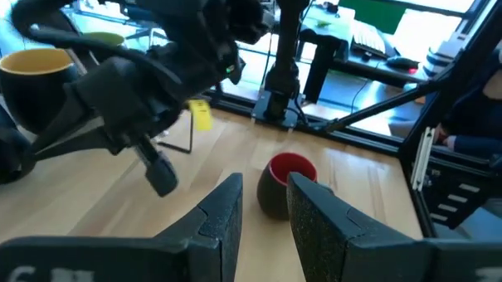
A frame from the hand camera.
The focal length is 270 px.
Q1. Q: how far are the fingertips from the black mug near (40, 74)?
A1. approx 34.6 cm

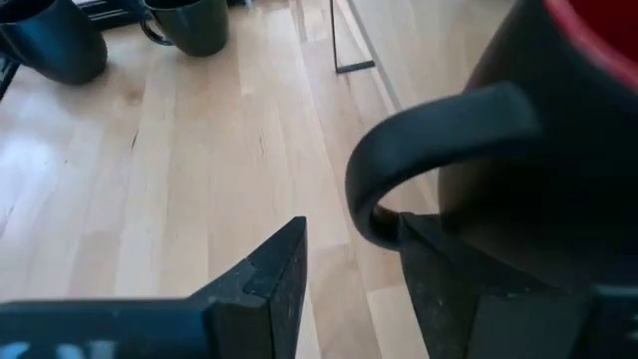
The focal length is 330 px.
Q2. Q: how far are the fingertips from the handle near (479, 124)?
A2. approx 5.5 cm

